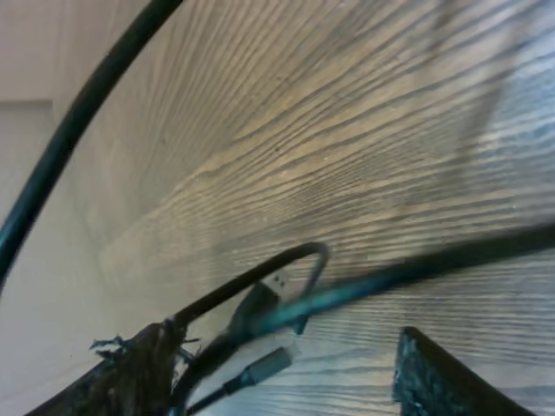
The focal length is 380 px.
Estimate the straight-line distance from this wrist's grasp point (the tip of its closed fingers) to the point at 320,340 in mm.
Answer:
182

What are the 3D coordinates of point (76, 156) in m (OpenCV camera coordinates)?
(-0.421, -0.108, 0.801)

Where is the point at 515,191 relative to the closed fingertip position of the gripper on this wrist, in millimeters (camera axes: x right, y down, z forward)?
(88, -41, 45)

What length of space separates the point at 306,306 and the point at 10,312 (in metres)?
0.852

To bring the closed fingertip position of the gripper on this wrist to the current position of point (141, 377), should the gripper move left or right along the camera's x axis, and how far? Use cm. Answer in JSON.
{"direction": "left", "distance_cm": 2.9}

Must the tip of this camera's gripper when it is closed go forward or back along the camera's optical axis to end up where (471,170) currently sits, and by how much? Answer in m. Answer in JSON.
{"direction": "forward", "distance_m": 0.056}

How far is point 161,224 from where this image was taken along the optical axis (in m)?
0.473

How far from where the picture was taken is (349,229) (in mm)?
215

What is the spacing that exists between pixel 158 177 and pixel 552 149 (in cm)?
39.1

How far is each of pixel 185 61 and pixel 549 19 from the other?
0.269 m

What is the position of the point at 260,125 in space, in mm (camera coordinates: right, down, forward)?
(-11, -57, 258)

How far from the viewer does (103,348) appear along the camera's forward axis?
2.990 feet

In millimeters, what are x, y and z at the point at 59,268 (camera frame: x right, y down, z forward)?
(-520, 145, 910)

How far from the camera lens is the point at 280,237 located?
272 mm

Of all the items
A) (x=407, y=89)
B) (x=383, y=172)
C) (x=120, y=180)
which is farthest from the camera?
(x=120, y=180)

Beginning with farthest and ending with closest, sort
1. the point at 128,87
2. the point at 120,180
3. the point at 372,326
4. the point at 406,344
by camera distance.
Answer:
the point at 120,180
the point at 128,87
the point at 372,326
the point at 406,344

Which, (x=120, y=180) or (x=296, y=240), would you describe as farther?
(x=120, y=180)

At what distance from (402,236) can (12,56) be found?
83.2 centimetres

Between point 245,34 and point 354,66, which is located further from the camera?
point 245,34

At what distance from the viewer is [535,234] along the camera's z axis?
13.8 cm

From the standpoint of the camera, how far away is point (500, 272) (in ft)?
0.499

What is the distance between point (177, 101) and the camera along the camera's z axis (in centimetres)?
35.1

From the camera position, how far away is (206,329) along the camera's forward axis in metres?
0.444

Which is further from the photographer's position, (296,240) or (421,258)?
(296,240)

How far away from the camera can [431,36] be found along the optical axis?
0.150 m

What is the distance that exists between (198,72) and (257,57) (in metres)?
0.084

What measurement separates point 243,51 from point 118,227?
0.494 meters
